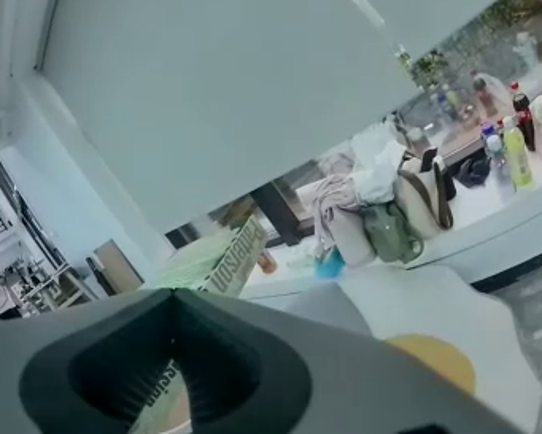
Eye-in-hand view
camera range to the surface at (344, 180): 1.0 metres
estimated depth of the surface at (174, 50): 0.9 metres
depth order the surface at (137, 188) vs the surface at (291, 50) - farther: the surface at (137, 188)
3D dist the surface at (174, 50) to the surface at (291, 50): 0.5 metres
